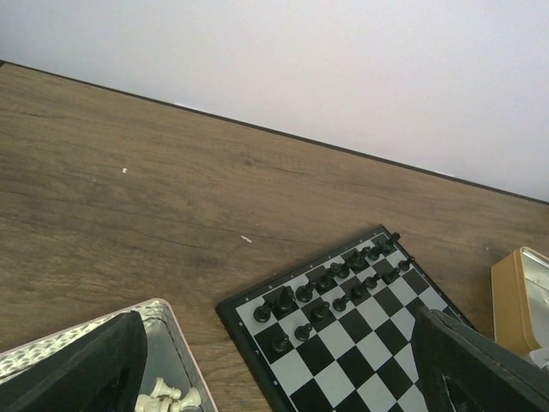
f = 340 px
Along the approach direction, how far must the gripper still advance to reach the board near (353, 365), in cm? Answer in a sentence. To be level with the board near (353, 365), the gripper must still advance 17.4 cm.
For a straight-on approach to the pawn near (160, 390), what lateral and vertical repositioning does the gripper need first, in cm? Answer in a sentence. To point right at the pawn near (160, 390), I need to shift 9.9 cm left and 18.3 cm down.
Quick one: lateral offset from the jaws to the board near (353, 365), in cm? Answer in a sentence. The left-right offset of the board near (353, 365) with respect to the end effector is 7.8 cm right.
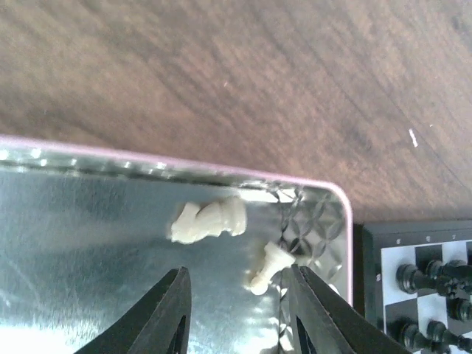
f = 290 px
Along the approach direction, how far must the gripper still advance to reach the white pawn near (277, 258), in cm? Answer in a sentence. To be level with the white pawn near (277, 258), the gripper must still advance 3.8 cm.
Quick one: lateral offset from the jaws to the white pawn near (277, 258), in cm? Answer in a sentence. The left-right offset of the white pawn near (277, 258) with respect to the end effector is 1.8 cm right.
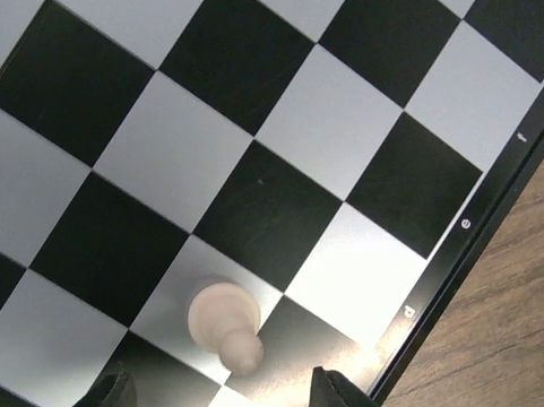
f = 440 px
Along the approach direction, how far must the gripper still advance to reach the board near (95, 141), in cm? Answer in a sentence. To be level with the board near (95, 141), the gripper must still advance 4.5 cm.
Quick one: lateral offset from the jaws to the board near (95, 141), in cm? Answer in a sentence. The left-right offset of the board near (95, 141) with respect to the end effector is 3.4 cm left.
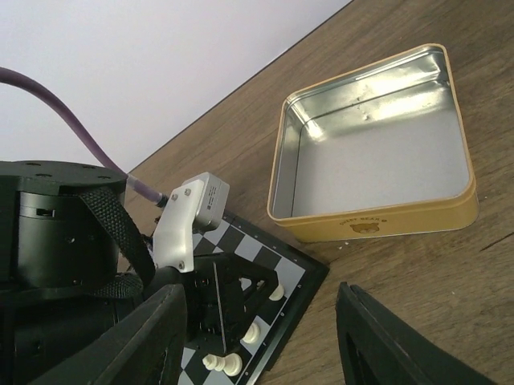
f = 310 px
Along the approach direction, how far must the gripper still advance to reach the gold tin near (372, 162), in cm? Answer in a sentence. To be level with the gold tin near (372, 162), the gripper must still advance 25.9 cm.
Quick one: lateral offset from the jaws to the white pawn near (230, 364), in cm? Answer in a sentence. The left-right offset of the white pawn near (230, 364) with respect to the end effector is 2.6 cm left.
